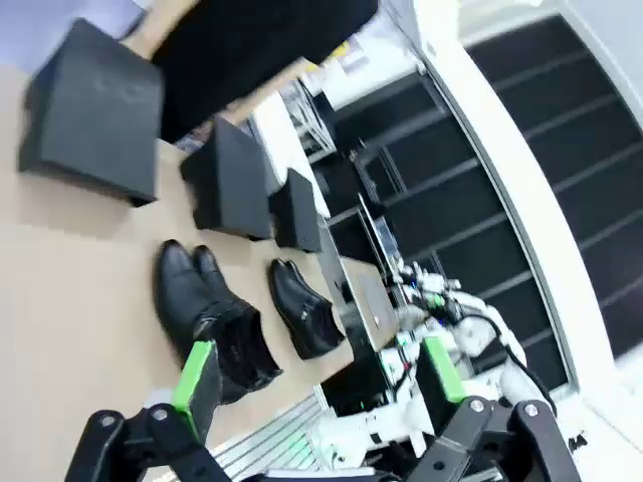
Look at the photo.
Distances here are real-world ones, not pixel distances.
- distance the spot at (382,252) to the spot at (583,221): 2.5 metres
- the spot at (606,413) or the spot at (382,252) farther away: the spot at (382,252)
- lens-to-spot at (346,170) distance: 5.1 metres
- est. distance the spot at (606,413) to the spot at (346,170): 4.5 metres
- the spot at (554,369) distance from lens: 3.7 metres
